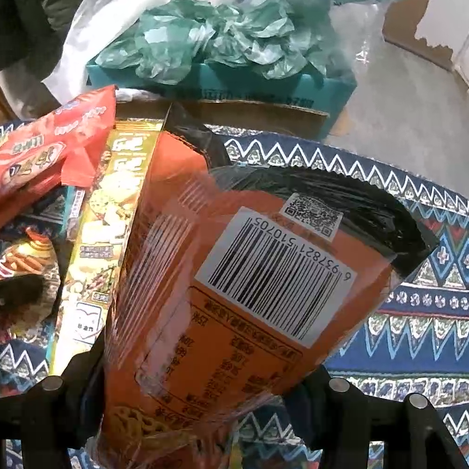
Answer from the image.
What's the z-distance of the large barcode seen at <292, 285> from the camera?
[a] 1.4 in [b] 2.5 in
b
Width of the large barcode seen at <292, 285> please.
0.9 in
What's the 3D distance the cloth seen at <435, 340> to the red snack bag seen at <55, 150>?
[a] 13.7 in [b] 9.2 in [c] 30.0 in [d] 20.3 in
a
